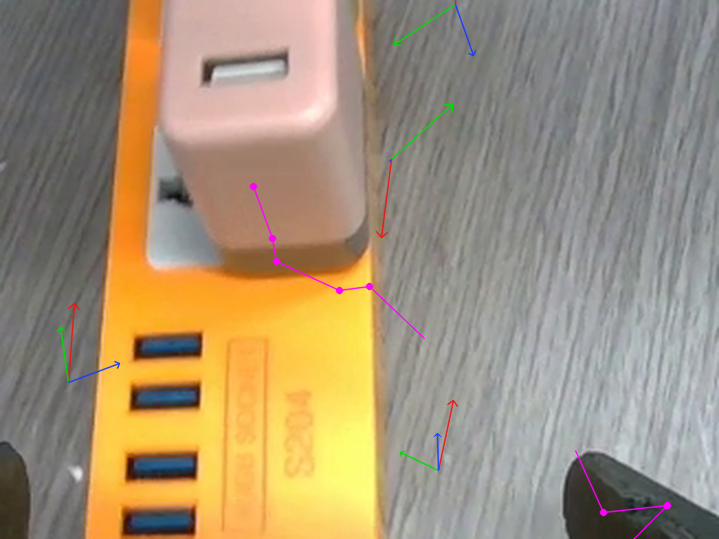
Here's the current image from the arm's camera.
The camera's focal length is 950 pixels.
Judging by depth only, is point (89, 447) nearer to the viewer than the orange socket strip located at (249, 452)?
No.

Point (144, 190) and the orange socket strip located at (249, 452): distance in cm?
6 cm.

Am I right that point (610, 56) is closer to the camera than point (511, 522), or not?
No.

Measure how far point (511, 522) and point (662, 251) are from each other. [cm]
7 cm.

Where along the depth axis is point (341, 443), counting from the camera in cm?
15 cm.

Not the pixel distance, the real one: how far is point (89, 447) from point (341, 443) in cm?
6 cm.

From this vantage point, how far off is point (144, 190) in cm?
18 cm.

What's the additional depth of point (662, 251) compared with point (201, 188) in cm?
6 cm.

